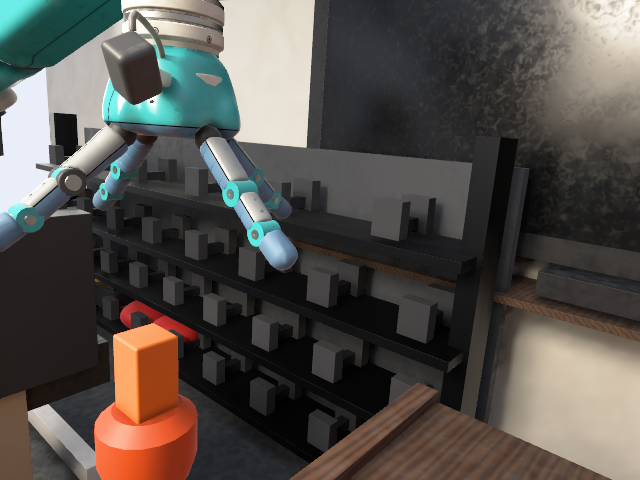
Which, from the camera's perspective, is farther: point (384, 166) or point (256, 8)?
point (256, 8)

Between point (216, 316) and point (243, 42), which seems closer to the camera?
point (216, 316)

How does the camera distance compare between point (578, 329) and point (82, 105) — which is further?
point (82, 105)

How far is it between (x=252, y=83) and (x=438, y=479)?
2567 mm

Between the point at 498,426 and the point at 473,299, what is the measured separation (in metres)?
0.96

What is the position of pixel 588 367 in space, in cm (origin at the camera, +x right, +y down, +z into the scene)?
(109.3, 51.9, 188.3)

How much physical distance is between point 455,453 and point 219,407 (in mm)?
1874

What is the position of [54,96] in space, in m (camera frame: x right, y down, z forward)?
(-2.767, -1.495, 4.821)

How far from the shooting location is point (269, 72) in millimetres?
2809

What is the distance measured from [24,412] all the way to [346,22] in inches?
78.79

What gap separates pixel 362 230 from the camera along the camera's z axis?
184.1 centimetres

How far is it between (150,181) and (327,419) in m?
1.84

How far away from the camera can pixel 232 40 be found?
9.781ft

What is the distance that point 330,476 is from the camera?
853 mm

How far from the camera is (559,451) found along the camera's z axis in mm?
2001

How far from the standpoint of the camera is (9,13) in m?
0.32

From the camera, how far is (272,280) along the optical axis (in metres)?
2.23

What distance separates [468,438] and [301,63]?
2206mm

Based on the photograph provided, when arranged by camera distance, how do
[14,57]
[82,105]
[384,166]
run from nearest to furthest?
[14,57]
[384,166]
[82,105]

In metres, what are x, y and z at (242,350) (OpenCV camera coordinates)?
(-0.372, 0.530, 2.219)

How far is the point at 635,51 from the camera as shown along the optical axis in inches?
59.32

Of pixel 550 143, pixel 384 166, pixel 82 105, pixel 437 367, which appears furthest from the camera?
pixel 82 105

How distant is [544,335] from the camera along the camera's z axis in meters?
1.98
